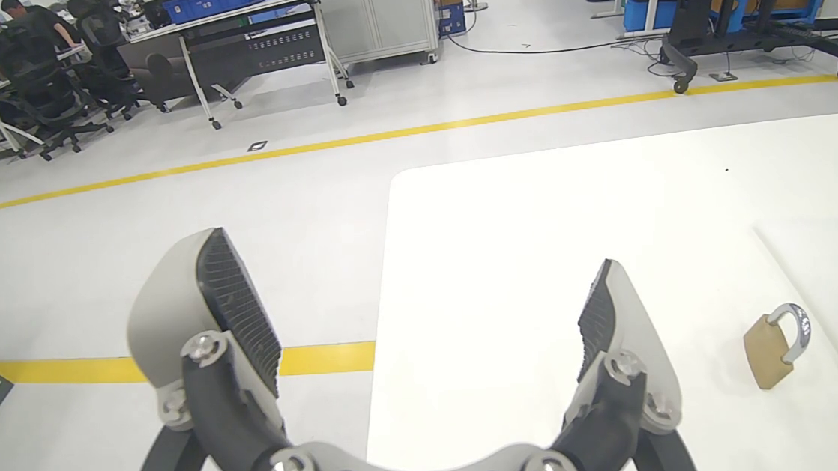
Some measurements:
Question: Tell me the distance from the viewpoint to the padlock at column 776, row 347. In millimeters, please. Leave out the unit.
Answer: 233

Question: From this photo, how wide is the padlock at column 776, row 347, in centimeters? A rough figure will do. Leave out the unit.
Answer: 4

